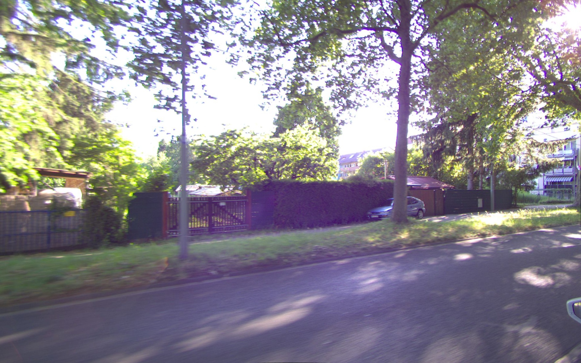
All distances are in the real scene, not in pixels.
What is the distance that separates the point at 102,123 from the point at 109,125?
0.46 metres

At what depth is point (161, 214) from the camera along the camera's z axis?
12.7 m

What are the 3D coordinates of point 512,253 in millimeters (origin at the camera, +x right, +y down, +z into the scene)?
(4658, 1422, 6307)

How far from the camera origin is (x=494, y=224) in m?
10.00

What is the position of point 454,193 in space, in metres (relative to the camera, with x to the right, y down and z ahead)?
(12.47, 0.70, 23.02)

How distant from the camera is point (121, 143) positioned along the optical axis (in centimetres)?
1348

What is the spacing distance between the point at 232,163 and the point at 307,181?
4.58 meters

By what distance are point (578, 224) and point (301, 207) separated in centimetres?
1118

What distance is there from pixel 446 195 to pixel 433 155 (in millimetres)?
5817

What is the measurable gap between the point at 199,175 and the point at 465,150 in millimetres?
23558

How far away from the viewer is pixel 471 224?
9859 mm

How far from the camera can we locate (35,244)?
10.4 m

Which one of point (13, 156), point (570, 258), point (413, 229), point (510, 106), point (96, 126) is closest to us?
point (570, 258)

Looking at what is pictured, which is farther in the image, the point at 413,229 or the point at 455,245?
the point at 413,229

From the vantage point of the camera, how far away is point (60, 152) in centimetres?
1157

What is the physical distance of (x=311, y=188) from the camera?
16202 millimetres

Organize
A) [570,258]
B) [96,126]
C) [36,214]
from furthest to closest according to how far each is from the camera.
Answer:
[96,126], [36,214], [570,258]

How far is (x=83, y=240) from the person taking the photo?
435 inches

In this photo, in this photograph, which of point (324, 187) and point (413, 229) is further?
point (324, 187)

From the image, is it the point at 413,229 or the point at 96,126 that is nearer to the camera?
the point at 413,229

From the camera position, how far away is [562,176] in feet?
151

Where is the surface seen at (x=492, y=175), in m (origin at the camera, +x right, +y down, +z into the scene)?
(17.86, -0.67, 26.66)

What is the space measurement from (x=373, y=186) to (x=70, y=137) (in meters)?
16.0
